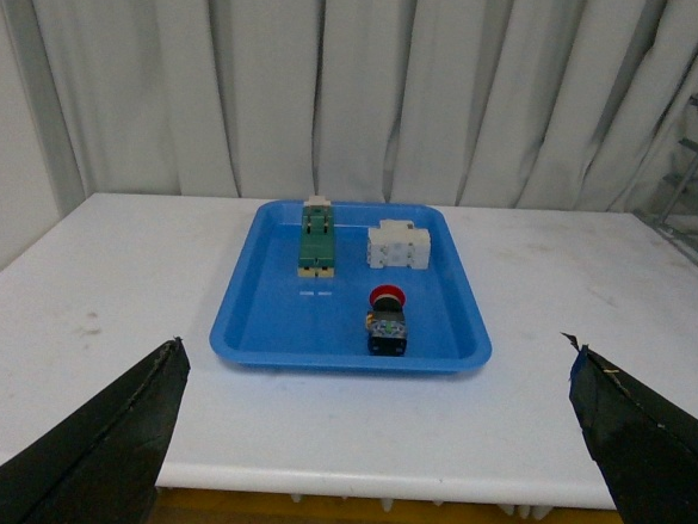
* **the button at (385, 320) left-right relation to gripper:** right
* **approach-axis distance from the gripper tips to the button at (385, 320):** 28.7 cm
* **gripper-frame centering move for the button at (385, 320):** right by 4.7 cm, then down by 22.6 cm
